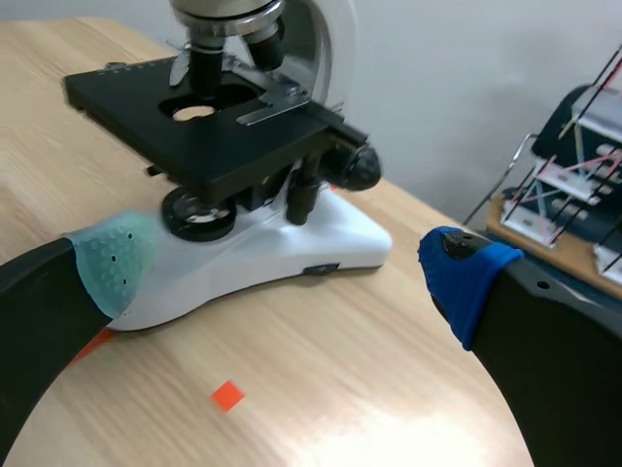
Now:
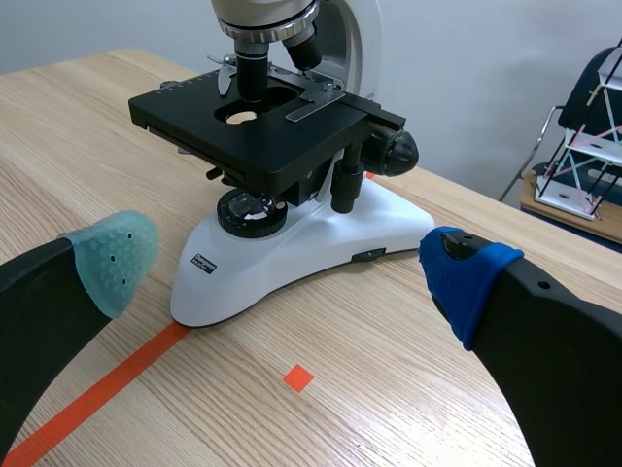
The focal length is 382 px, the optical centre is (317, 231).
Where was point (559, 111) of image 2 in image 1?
[533, 139]
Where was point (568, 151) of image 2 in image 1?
[535, 180]
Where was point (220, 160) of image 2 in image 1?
[157, 160]
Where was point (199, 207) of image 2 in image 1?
[150, 198]
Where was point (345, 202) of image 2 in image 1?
[299, 214]
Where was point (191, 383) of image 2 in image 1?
[108, 394]
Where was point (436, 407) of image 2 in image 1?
[369, 437]
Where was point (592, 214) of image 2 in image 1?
[551, 244]
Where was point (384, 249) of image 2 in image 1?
[337, 265]
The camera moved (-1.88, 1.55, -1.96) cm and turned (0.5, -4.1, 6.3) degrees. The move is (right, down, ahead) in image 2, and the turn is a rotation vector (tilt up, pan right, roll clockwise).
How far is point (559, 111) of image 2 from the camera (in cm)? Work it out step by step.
In image 1: (533, 139)
Lens distortion: small
Corrected for the turn = (533, 139) rotated by (-0.5, 4.1, -6.3) degrees = (558, 113)
Parallax in y = 113 - 111 = 2 px, too small to triangulate
Depth ≈ 125.9 cm
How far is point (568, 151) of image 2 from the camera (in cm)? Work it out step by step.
In image 1: (535, 180)
Lens distortion: small
Corrected for the turn = (535, 180) rotated by (-0.5, 4.1, -6.3) degrees = (565, 155)
Parallax in y = 155 - 151 = 4 px, too small to triangulate
Depth ≈ 99.8 cm
